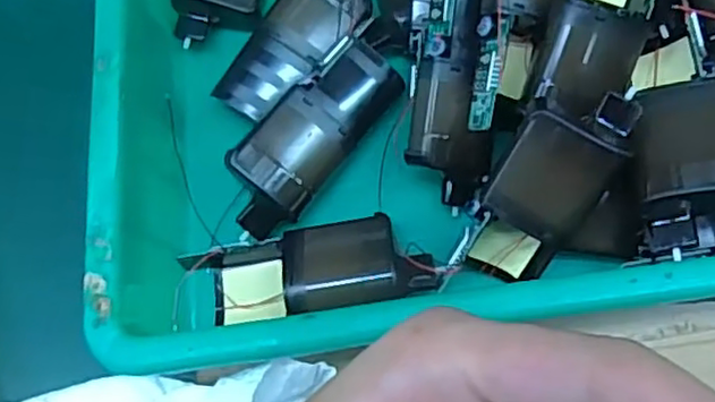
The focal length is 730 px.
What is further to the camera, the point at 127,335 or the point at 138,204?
the point at 138,204

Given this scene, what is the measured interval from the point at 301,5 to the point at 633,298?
18.1cm

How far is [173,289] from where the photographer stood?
290mm

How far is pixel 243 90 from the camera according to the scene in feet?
1.00

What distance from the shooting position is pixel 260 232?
0.30 m

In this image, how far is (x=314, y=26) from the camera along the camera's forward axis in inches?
12.23

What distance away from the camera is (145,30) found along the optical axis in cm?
29.7

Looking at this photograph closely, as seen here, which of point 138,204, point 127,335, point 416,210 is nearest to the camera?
point 127,335

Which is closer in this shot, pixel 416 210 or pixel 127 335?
pixel 127 335

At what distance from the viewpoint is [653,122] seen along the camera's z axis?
251 mm

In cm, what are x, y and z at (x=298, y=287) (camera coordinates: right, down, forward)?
(-2.1, 3.1, 27.4)

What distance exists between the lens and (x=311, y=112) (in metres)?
0.29

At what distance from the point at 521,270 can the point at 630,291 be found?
0.06 meters

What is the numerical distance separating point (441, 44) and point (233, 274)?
0.413ft

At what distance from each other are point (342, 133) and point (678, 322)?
0.498 feet

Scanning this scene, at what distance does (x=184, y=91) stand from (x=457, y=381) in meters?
0.21

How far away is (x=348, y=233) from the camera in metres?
0.29

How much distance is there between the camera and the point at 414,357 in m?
0.16

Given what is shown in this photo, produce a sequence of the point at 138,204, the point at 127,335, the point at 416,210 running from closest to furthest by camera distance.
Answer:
1. the point at 127,335
2. the point at 138,204
3. the point at 416,210

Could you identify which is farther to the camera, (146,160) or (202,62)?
(202,62)

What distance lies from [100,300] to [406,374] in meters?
0.13

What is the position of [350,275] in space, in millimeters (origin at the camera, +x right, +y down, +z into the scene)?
(-2, 27, 275)

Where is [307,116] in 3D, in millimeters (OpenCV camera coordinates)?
(-20, -35, 293)
